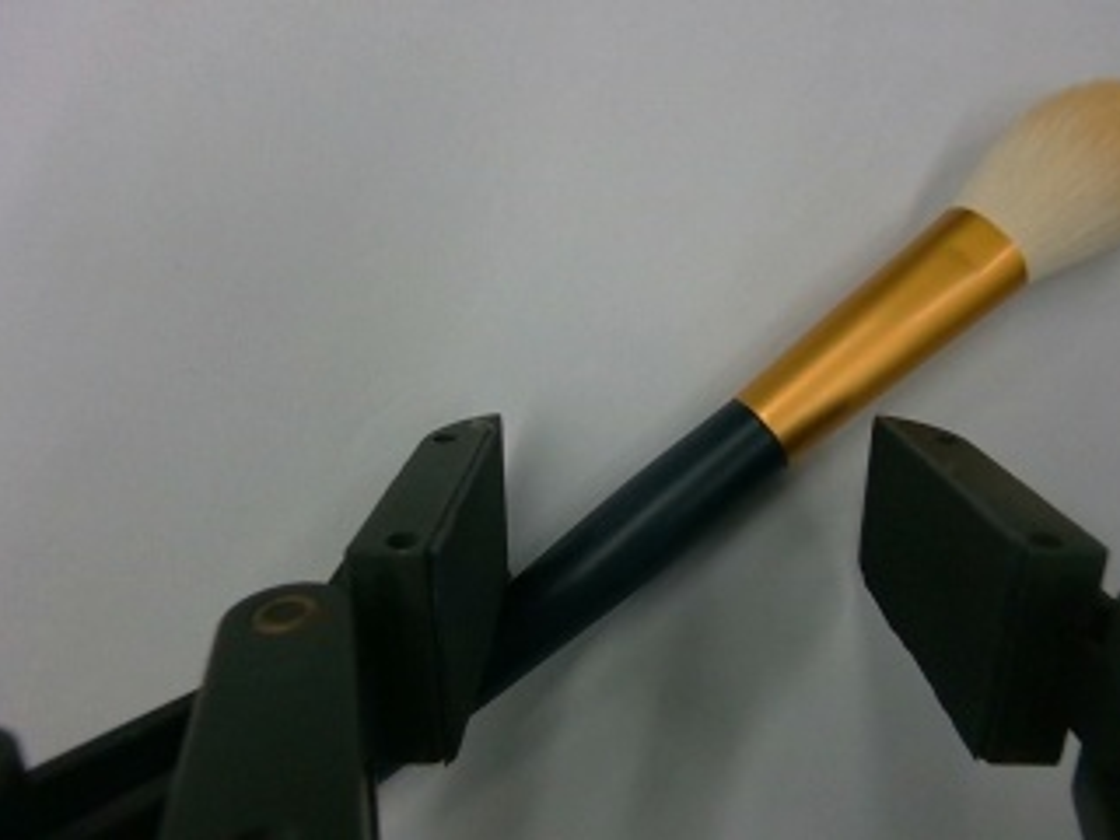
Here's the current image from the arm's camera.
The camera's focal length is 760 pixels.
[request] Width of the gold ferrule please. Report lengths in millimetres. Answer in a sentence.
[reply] A gripper closing on the gold ferrule needs an opening of about 14mm.
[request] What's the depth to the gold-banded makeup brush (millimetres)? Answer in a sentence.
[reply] The distance from the camera to the gold-banded makeup brush is 119mm.
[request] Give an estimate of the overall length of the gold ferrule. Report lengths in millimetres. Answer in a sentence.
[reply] The estimated length of the gold ferrule is 48mm.
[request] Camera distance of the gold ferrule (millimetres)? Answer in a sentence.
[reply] From the viewpoint of this photo, the gold ferrule is 117mm away.
